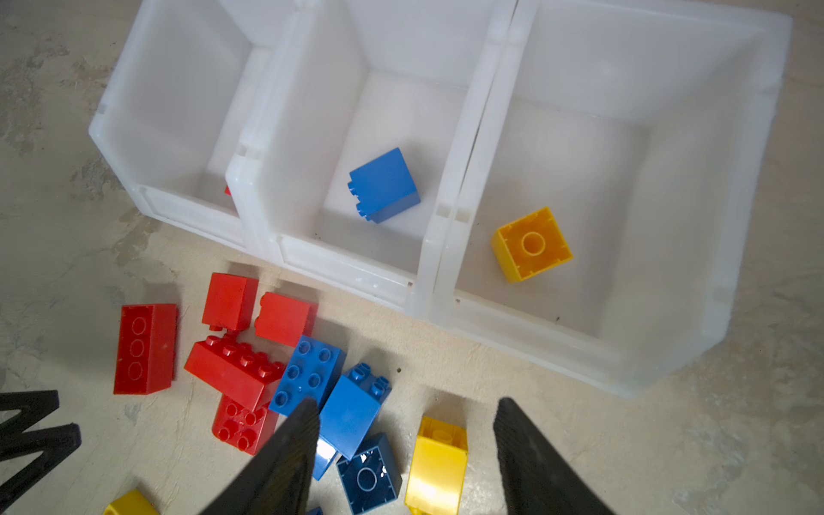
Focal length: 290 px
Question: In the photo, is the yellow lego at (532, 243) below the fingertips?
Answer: No.

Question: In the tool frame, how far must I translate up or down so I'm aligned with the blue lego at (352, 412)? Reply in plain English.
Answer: The TCP, moving up or down in the gripper's frame to center on the blue lego at (352, 412), needs to go 8.1 cm down.

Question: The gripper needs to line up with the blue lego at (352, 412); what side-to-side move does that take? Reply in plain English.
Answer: Seen from the wrist camera, the blue lego at (352, 412) is offset from the fingertips by 3.4 cm to the left.

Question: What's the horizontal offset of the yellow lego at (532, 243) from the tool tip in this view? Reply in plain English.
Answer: For the fingers to line up with the yellow lego at (532, 243), the hand should shift 7.7 cm to the right.

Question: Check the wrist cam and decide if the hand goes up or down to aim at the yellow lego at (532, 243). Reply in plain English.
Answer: Per the wrist feed, pointing the jaws at the yellow lego at (532, 243) needs a move up.

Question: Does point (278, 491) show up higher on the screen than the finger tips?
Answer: No.

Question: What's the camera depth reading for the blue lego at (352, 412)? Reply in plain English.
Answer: From the look of it, the blue lego at (352, 412) is 18.6 cm from the camera.

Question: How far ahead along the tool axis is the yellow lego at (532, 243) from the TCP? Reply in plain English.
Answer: Along where the gripper points, the separation between its tips and the yellow lego at (532, 243) is 9.5 cm.

